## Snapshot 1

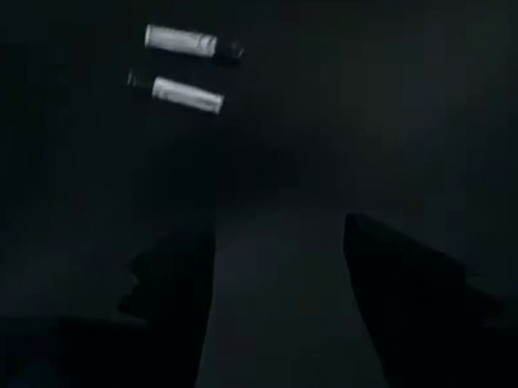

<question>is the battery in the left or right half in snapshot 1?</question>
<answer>left</answer>
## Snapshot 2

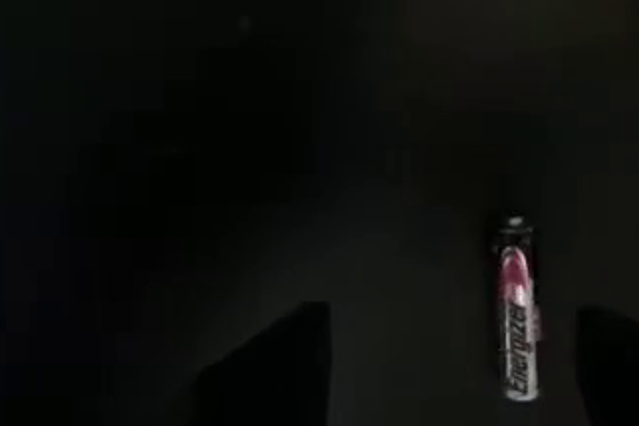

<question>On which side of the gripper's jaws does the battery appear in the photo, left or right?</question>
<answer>right</answer>
